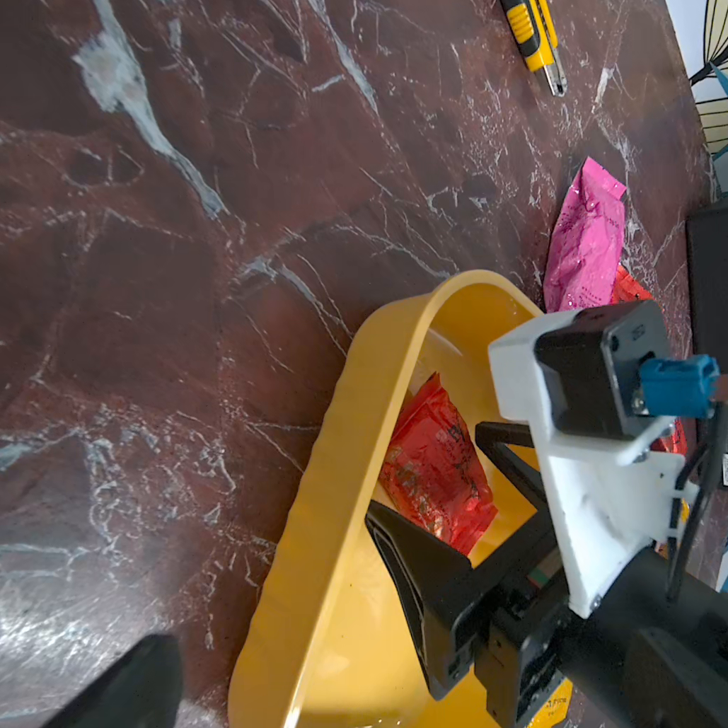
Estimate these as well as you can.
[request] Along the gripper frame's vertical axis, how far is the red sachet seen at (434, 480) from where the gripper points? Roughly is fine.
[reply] 7 centimetres down.
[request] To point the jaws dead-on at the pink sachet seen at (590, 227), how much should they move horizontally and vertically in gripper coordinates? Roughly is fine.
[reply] 14 centimetres to the right, 3 centimetres up.
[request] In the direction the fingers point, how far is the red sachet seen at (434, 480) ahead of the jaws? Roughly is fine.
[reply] About 14 centimetres.
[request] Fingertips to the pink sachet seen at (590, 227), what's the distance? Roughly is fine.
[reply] About 32 centimetres.
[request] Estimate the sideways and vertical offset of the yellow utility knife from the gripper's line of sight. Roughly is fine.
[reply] 8 centimetres to the right, 15 centimetres up.
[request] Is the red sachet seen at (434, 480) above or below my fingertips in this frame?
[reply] Above.
